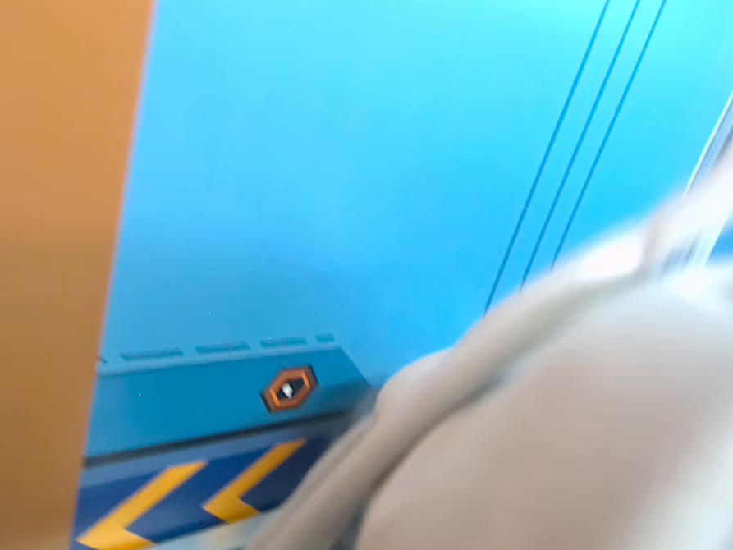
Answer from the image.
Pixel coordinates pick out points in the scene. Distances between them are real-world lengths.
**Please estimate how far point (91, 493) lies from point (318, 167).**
26.7 cm

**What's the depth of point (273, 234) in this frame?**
40.3 cm

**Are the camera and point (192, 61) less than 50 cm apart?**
yep

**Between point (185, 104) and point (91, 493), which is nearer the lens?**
point (185, 104)

